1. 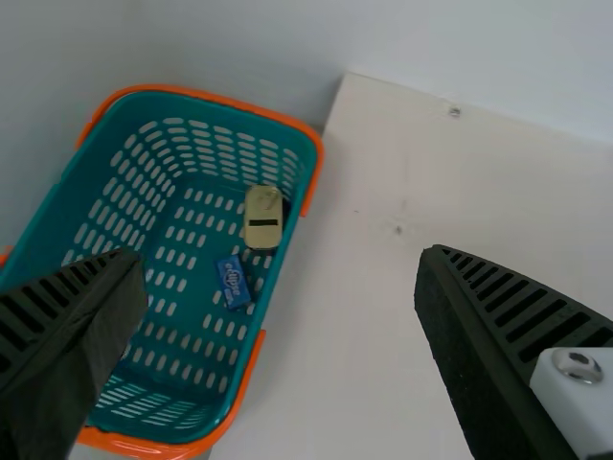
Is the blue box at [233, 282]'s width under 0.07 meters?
Yes

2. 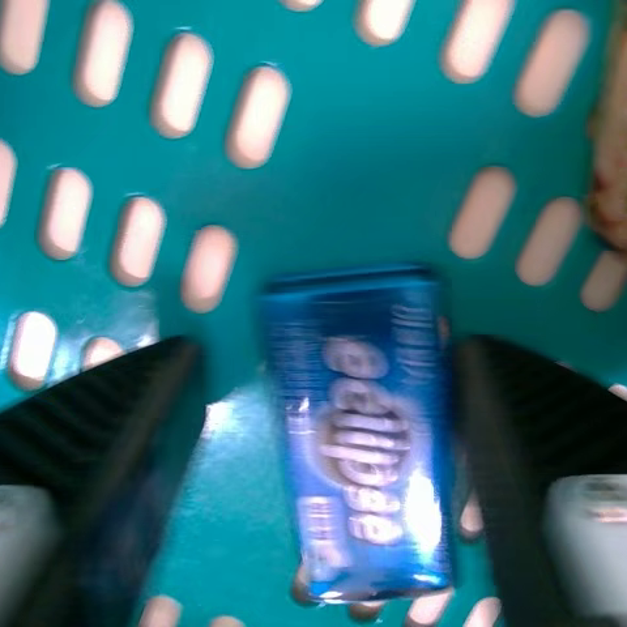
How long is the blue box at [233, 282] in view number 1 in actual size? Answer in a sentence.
The longest measurement of the blue box at [233, 282] in view number 1 is around 0.076 meters.

